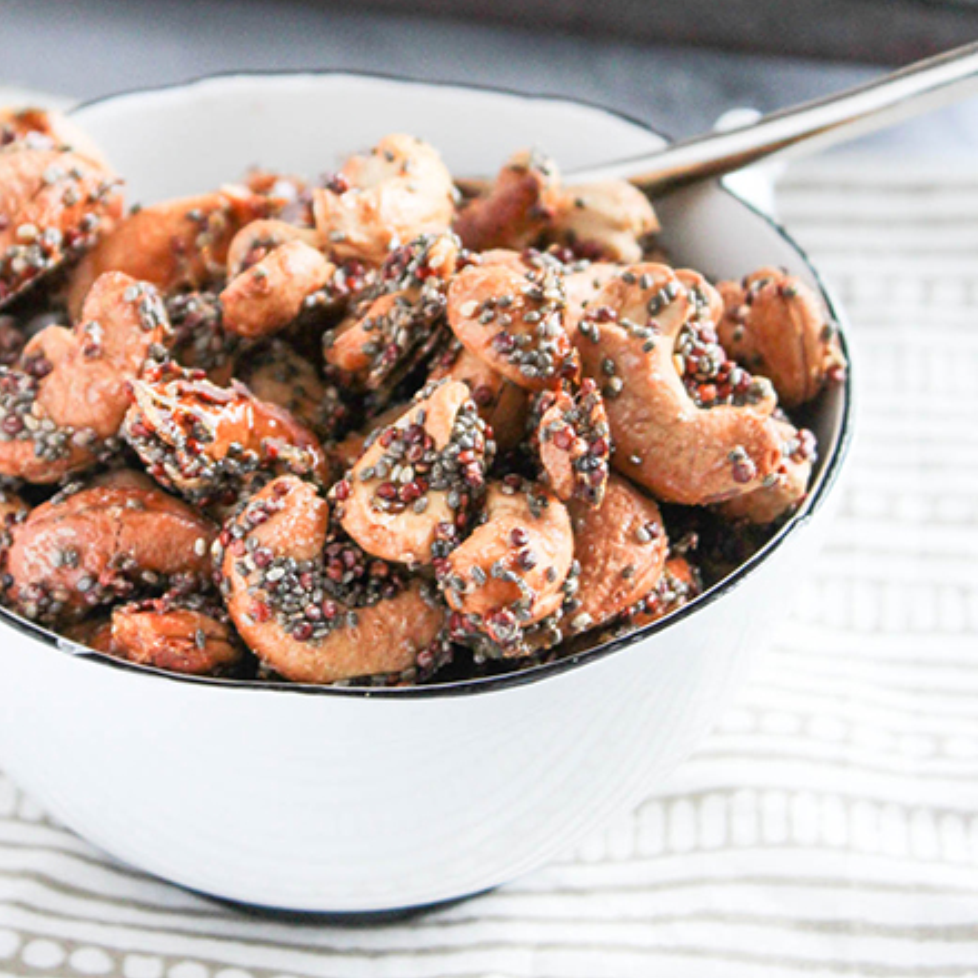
how far away is the white ceramic bowl @ [294, 741] from the bowl of glazed cashews @ [330, 474]
Use cm. Round it. Digits only.
3
Please report the distance between the lens and the bowl of glazed cashews @ [330, 474]. Use cm. Round it. Digits only.
28
